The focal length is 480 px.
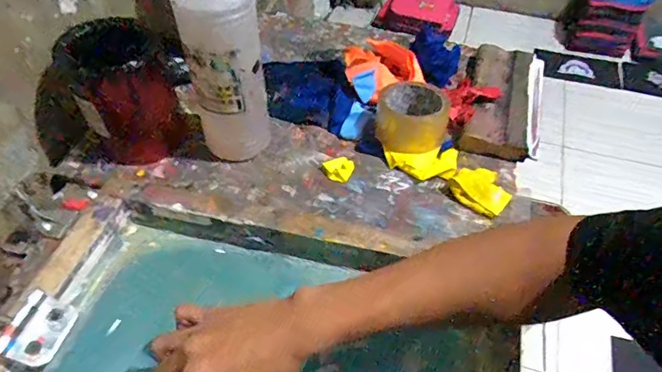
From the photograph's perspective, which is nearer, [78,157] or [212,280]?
[212,280]

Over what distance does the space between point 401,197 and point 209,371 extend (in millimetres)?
315

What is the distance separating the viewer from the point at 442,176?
22.98 inches

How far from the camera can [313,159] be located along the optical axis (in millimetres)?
606

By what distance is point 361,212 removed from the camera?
0.557m

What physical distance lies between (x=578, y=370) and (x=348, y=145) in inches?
31.50

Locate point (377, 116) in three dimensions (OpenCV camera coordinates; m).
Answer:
(0.063, -0.090, 0.632)

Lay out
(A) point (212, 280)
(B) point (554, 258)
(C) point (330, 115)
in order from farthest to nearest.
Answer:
(C) point (330, 115), (A) point (212, 280), (B) point (554, 258)

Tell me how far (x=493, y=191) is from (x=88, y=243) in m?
0.450

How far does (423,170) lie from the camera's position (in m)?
0.587

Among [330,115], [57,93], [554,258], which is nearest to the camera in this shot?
[554,258]

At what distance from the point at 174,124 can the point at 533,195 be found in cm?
45.2

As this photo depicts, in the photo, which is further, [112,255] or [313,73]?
[313,73]

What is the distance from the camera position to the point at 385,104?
0.630m

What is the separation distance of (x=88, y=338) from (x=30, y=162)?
234 mm

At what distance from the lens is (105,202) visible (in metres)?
0.522

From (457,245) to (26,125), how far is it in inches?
19.70

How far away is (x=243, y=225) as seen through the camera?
508mm

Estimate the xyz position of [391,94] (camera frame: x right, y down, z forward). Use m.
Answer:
(0.081, -0.120, 0.632)

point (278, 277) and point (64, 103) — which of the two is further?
point (64, 103)

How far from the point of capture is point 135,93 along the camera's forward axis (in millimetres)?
585

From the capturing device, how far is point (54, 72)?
556 millimetres

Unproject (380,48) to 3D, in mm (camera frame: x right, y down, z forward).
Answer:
(73, -196, 695)
